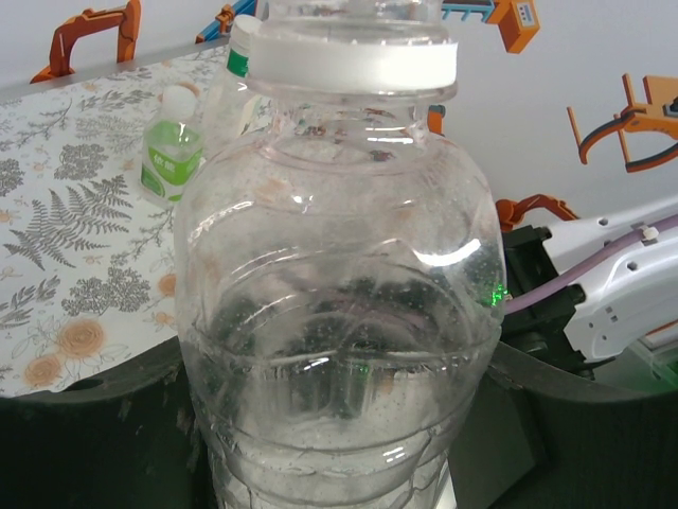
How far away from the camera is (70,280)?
441 mm

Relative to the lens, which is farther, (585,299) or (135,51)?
(135,51)

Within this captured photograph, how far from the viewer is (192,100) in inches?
17.21

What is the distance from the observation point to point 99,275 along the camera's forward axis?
45.6 cm

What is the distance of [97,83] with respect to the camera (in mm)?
605

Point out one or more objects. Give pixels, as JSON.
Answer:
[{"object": "short clear bottle", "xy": [339, 276]}, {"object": "thin purple cable", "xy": [540, 297]}]

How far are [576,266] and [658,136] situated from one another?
0.532m

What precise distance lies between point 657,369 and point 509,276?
0.719 meters

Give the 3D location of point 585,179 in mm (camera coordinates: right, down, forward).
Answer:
(434, -131, 714)

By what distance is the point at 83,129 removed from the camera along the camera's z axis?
21.66 inches

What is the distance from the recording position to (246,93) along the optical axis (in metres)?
0.516

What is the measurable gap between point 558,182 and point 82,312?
76.0 centimetres

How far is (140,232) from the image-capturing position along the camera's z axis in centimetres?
50.3

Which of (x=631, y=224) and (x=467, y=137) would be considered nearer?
(x=631, y=224)

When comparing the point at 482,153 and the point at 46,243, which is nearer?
the point at 46,243

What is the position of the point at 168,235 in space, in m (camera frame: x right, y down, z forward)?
(-0.207, -0.024, 0.516)

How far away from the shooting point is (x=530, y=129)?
0.722 metres
